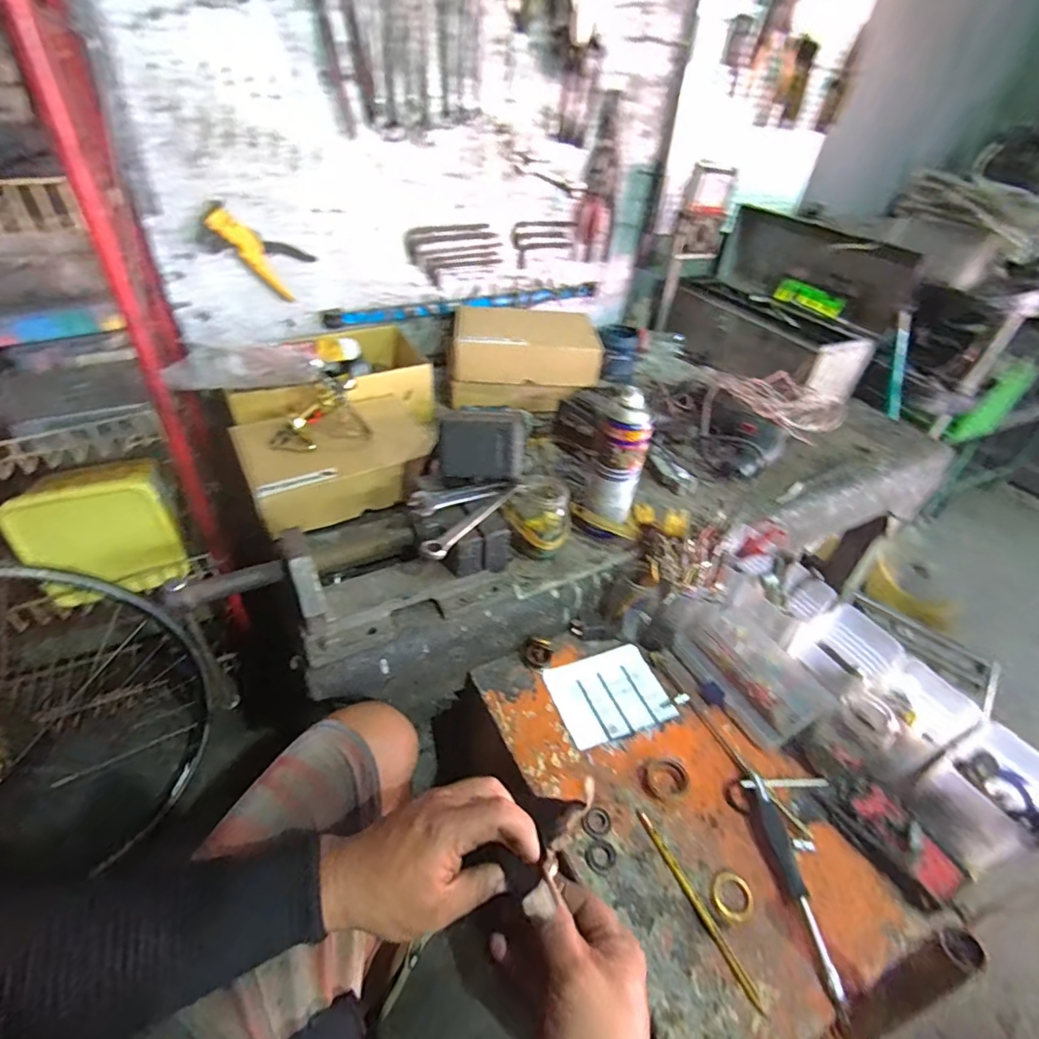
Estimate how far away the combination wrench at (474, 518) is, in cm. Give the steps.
Opposite edges: (419, 553), (517, 490)
True span parallel to the image plane ≈ 14.4 cm
Span in pixels = √((517 − 419)² + (553 − 490)²) = 117 px
Focal length ≈ 510 px
Depth = focal length × true span / span in pixels = 510 × 14.4 / 117 = 62.8 cm
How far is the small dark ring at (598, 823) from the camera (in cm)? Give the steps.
Opposite edges: (596, 807), (596, 839)
True span parallel to the image plane ≈ 3.2 cm
Span in pixels = 839 − 807 = 32 px
Depth = focal length × true span / span in pixels = 510 × 3.2 / 32 = 51.0 cm
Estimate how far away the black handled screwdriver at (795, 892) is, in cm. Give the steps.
Opposite edges: (751, 778), (845, 1004)
True span parallel to the image plane ≈ 23.8 cm
Span in pixels = √((845 − 751)² + (1004 − 778)²) = 245 px
Depth = focal length × true span / span in pixels = 510 × 23.8 / 245 = 49.5 cm
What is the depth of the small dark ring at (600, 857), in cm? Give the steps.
Opposite edges: (600, 839), (600, 874)
True span parallel to the image plane ≈ 3.5 cm
Span in pixels = 874 − 839 = 35 px
Depth = focal length × true span / span in pixels = 510 × 3.5 / 35 = 51.0 cm
